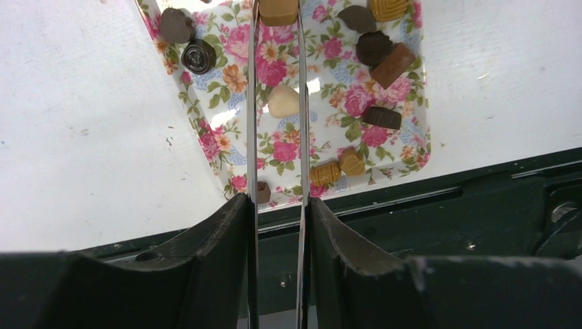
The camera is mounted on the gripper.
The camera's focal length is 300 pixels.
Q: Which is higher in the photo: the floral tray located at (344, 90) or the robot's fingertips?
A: In the photo, the floral tray located at (344, 90) appears higher than the robot's fingertips.
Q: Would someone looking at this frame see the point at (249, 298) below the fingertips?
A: Yes.
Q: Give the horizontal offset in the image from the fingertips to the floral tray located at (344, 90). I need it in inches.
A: Around 2.2 inches to the right.
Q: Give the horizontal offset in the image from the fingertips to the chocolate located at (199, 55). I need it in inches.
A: Around 2.8 inches to the left.
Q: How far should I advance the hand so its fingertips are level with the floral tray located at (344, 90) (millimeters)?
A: That'd be 149 millimeters.
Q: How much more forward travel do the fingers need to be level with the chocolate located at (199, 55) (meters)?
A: 0.147 meters from the fingertips.
